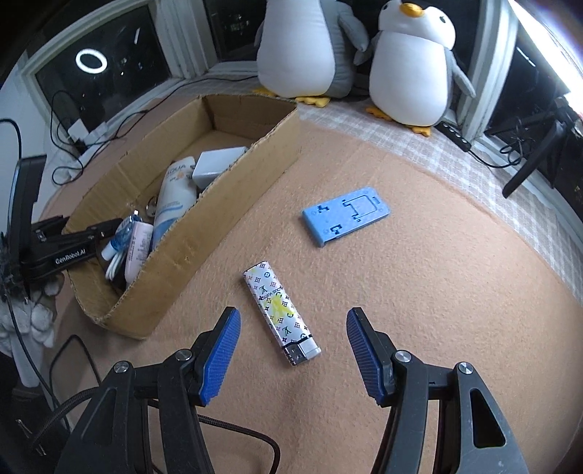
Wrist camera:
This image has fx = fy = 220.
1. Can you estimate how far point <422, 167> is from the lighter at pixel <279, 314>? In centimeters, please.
23.0 cm
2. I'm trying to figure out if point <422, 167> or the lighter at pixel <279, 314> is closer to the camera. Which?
the lighter at pixel <279, 314>
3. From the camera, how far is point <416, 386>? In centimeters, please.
5.7 cm
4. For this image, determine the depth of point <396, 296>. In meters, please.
0.161 m
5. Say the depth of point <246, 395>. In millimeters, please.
137 mm
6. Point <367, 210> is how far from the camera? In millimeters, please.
192 mm
